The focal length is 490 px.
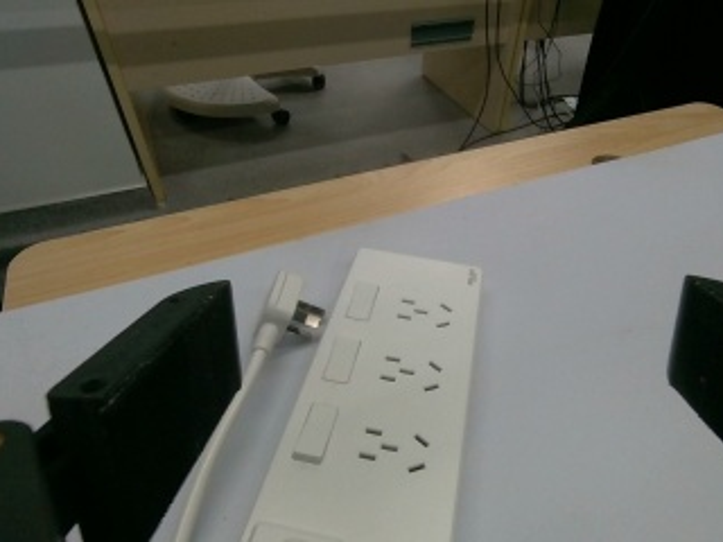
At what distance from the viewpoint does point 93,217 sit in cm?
140.7

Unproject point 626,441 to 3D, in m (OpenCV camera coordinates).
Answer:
(0.145, 0.093, 0.255)

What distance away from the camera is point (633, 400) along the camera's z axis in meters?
0.273

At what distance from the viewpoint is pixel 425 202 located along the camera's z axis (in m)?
0.451

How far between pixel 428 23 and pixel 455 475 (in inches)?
56.43

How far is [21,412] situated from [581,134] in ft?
1.848

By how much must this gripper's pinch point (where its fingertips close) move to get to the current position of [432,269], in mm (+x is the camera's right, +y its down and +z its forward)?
(28, -8, 206)

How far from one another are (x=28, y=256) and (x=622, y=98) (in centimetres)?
146.2

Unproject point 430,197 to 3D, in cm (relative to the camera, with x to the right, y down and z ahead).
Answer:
(6.5, -6.9, 45.5)

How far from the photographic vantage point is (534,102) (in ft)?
5.851

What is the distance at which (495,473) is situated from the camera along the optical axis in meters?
0.246

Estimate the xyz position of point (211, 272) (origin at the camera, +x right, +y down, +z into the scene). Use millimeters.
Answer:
(-104, 1, 354)

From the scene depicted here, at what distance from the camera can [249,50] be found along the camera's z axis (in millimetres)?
1294

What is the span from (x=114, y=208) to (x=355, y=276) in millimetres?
1318

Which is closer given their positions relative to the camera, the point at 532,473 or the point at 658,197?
the point at 532,473

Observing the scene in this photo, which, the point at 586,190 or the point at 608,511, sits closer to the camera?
the point at 608,511

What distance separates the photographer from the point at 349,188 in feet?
1.527

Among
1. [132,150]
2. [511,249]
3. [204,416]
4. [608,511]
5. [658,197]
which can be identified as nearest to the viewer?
[204,416]

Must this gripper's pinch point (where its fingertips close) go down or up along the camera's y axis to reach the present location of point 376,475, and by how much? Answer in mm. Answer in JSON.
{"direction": "down", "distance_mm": 85}

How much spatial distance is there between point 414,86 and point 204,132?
864 millimetres

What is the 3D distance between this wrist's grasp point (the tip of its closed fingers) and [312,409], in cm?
15.2

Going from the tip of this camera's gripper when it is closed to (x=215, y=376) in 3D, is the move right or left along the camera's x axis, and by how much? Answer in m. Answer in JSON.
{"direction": "left", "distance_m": 0.045}

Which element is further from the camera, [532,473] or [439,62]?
[439,62]

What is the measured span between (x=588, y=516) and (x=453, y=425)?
79mm

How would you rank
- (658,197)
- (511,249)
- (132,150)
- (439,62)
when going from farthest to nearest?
(439,62), (132,150), (658,197), (511,249)

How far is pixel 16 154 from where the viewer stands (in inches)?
49.52

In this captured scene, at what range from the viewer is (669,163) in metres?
0.461
